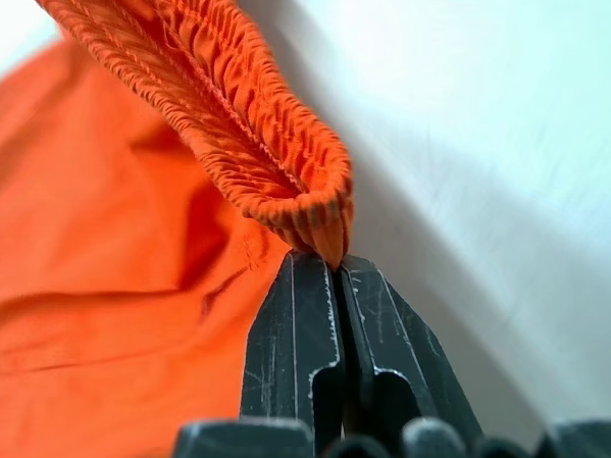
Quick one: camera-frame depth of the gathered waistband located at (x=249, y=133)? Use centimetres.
around 10.5 centimetres
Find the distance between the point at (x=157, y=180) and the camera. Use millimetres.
around 155 millimetres
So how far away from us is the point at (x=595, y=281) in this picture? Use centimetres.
around 10.4 centimetres
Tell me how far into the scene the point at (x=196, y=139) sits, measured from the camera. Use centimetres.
around 10.0 centimetres
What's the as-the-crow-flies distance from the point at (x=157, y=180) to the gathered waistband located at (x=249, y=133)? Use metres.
around 0.066 metres
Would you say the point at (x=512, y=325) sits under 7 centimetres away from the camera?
no
